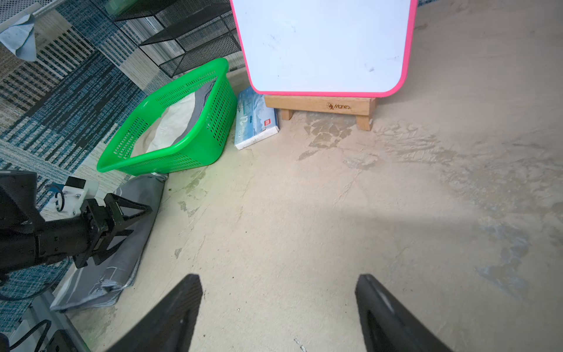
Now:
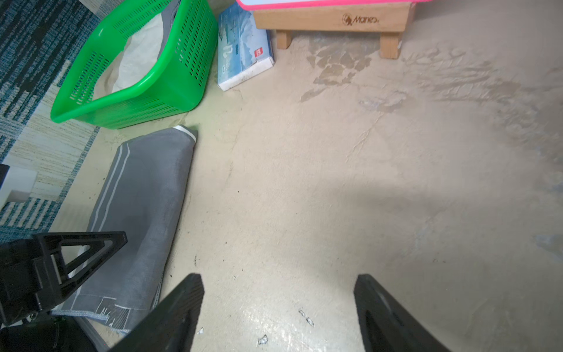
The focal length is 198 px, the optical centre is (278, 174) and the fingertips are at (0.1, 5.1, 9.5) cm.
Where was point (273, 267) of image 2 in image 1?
[273, 298]
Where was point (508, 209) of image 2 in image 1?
[456, 246]
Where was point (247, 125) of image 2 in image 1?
[255, 177]
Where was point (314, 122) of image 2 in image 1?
[309, 176]
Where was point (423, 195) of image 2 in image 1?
[393, 235]
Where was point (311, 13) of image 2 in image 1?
[305, 101]
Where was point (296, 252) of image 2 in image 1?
[292, 285]
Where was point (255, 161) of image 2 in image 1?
[261, 206]
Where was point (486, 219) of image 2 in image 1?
[441, 254]
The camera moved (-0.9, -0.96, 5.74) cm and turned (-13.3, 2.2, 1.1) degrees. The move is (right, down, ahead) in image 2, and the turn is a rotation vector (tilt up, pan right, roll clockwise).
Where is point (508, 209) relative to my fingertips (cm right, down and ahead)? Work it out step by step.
Same point in image 1: (456, 246)
Lens distortion: small
Corrected for the turn = (456, 246) rotated by (13.3, -2.2, -1.1) degrees = (435, 193)
Disparity in x = 435 - 508 = -73 px
Pixels from centre = 435 - 278 = 157 px
Depth = (focal length × move right - pixels from centre × move ahead) / disparity = (198 × (-0.9) - 157 × 5.74) / (-73) = (-178.2 - 901.18) / (-73) = -1079.38 / (-73) = 14.8 cm
Right of the camera ≈ 17.3 cm
Down from the camera ≈ 2.5 cm
Offset = (right, down, depth) - fingertips = (17.3, 2.5, 14.8) - (0.1, 5.1, 9.5) = (17.2, -2.6, 5.3) cm
If I closed now, would that point be between the fingertips? no
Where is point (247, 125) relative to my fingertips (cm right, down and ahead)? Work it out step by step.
Same point in image 1: (255, 177)
Lens distortion: small
Corrected for the turn = (255, 177) rotated by (13.3, -2.2, -1.1) degrees = (246, 131)
Disparity in y = 131 - 125 = 6 px, too small to triangulate
Depth ≈ 29.4 cm
Right of the camera ≈ -4.6 cm
Down from the camera ≈ -6.7 cm
Offset = (right, down, depth) - fingertips = (-4.6, -6.7, 29.4) - (0.1, 5.1, 9.5) = (-4.7, -11.8, 19.9) cm
If I closed now, would that point be between the fingertips? no
